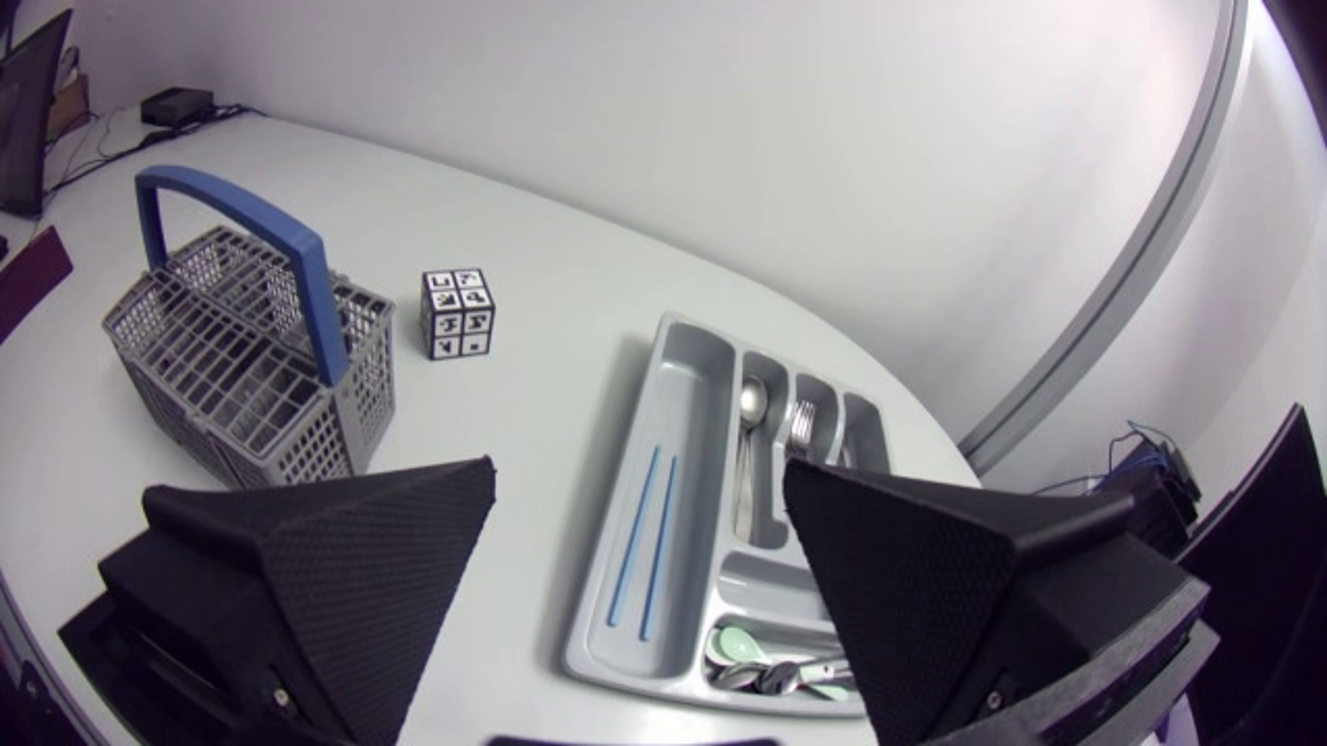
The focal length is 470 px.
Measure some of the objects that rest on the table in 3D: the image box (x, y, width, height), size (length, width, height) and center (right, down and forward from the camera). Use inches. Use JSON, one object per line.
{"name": "black and white cube", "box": [421, 269, 75, 92], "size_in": [2.6, 2.4, 2.4], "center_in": [-7.8, -2.0, 16.3]}

